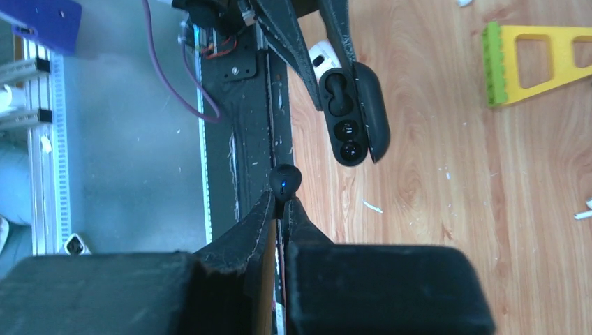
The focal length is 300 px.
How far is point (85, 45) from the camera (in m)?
0.61
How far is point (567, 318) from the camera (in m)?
0.34
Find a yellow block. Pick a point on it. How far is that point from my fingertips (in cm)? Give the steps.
Where the fingertips would meet: pixel (280, 202), depth ≈ 14.9 cm
Yellow block: pixel (560, 36), depth ≈ 33.8 cm
Ahead = object depth − fingertip depth = 33.8 − 14.9 = 18.9 cm
Right of the fingertips ≈ 31.0 cm
Down from the fingertips ≈ -16.5 cm
Straight-line distance = √(ahead² + right² + down²) = √(18.9² + 31.0² + (-16.5)²) = 39.9 cm
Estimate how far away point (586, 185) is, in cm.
34.0
